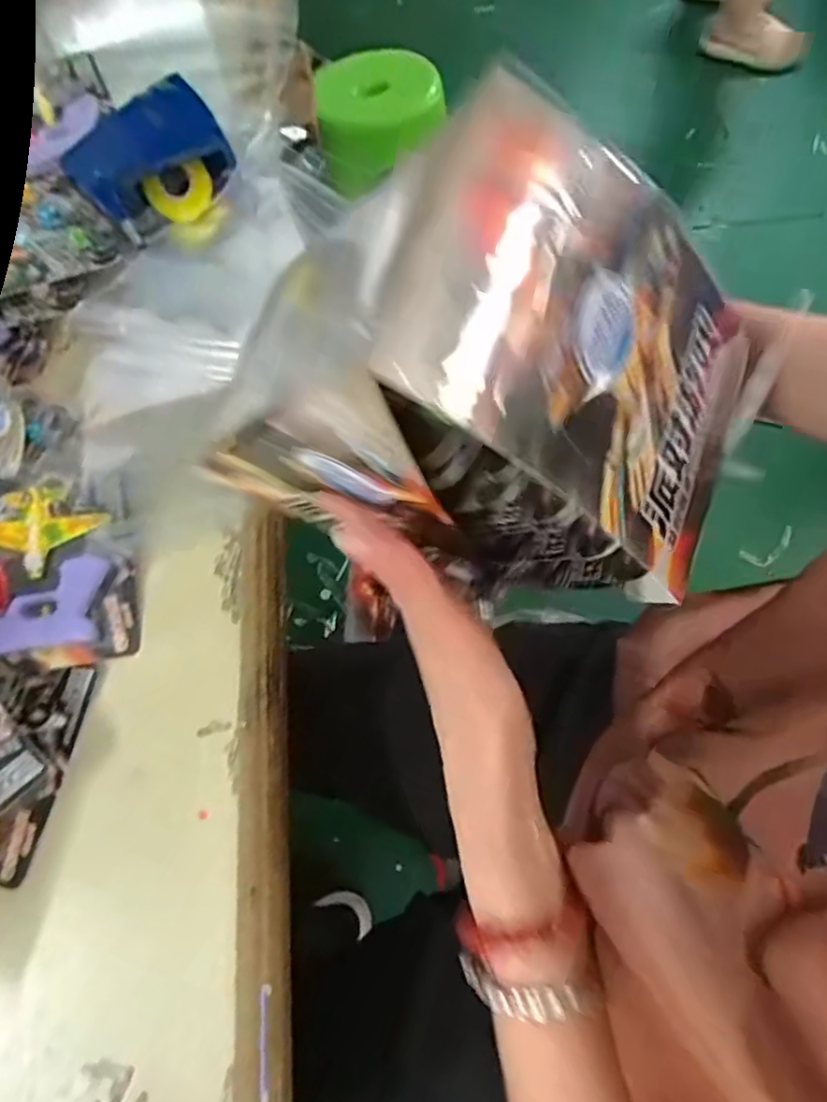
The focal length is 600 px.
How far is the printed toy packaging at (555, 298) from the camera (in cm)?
25.0
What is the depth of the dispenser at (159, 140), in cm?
53.7
